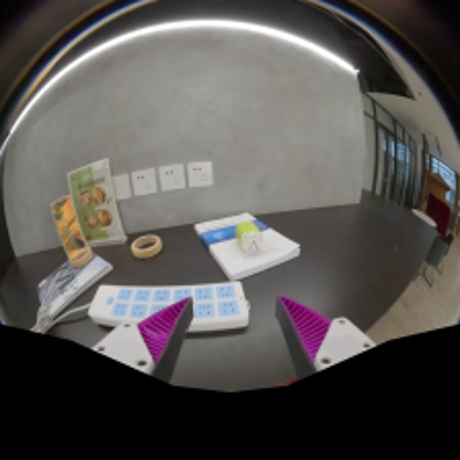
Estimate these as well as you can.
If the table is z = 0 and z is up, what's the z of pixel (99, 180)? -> 23.9 cm.
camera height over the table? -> 29.0 cm.
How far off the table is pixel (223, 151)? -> 26.4 cm.
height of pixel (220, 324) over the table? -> 2.2 cm.
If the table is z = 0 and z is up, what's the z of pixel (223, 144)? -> 29.1 cm.
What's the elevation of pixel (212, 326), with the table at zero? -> 1.9 cm.
